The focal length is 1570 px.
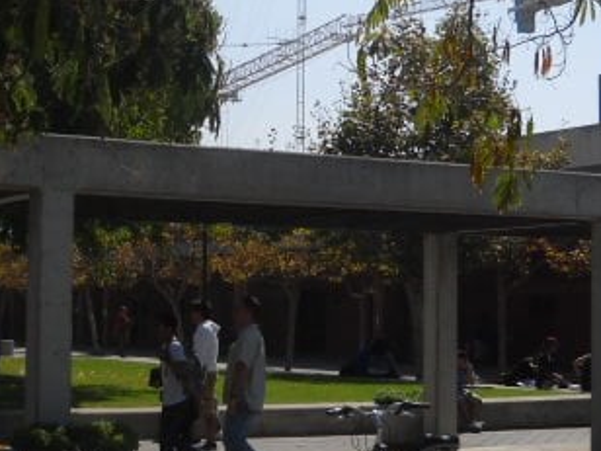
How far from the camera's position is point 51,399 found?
13.9 m

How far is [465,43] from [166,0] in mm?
2338

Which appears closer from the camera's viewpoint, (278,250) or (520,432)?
(520,432)

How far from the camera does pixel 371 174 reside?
52.0 feet

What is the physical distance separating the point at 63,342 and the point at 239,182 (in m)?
2.35

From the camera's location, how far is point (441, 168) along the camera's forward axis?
53.0 feet

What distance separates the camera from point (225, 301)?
198ft

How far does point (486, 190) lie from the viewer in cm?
1661

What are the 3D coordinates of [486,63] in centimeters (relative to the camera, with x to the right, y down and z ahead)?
(125, -109, 1048)

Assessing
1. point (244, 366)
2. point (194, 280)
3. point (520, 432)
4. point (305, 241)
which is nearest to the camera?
point (244, 366)

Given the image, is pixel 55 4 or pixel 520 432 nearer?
pixel 55 4

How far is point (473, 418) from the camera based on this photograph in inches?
895

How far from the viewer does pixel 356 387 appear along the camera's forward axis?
31235mm

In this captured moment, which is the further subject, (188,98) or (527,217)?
(527,217)

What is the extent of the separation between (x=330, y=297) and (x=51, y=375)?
45.4m

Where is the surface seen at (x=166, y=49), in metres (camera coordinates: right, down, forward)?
(-0.88, -1.15, 10.30)

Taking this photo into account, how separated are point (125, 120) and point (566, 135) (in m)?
29.3

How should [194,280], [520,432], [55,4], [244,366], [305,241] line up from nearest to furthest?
[55,4]
[244,366]
[520,432]
[305,241]
[194,280]

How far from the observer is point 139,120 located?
2363 centimetres

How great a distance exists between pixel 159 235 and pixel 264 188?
15.2m

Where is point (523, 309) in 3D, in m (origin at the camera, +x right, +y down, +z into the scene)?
(7.18, 2.70, 50.26)

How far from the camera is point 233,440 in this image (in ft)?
45.5

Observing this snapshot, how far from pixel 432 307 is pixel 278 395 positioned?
9.20 meters
